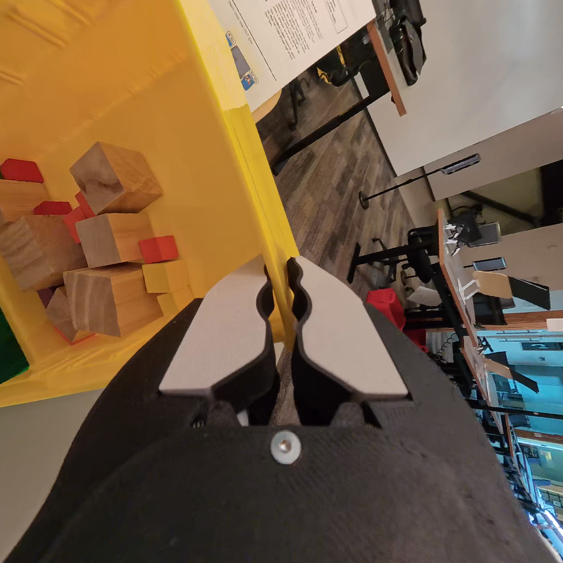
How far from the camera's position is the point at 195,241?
0.683 ft

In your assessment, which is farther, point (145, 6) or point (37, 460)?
point (37, 460)

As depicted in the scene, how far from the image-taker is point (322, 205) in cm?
239.2

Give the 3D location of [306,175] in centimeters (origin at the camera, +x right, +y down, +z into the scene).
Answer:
(24.0, -98.5, 228.1)

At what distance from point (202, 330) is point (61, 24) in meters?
0.204

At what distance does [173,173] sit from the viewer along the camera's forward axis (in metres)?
0.198

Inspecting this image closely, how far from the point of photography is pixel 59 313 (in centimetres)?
22.9

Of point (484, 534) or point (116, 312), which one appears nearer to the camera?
point (484, 534)

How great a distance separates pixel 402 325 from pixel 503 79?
3407 mm

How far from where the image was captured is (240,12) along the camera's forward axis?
29.0 cm

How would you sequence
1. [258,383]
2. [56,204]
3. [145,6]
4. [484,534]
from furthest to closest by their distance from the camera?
[56,204] > [145,6] > [258,383] > [484,534]

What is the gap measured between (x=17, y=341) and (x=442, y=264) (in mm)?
2185

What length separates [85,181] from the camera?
18.9cm

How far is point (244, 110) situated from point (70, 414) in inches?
17.72

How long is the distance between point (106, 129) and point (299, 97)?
9.179 feet

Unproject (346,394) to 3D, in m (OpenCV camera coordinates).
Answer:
(0.017, 0.029, 0.064)

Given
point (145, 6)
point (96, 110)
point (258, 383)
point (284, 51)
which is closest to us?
point (258, 383)

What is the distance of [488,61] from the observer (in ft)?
9.836

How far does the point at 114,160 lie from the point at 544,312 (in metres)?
4.820

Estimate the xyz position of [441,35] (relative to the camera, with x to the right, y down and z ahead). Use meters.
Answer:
(1.973, -3.025, 2.966)

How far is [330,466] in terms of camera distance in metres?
0.047

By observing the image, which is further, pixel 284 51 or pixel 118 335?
pixel 284 51

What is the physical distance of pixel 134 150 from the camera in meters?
0.195
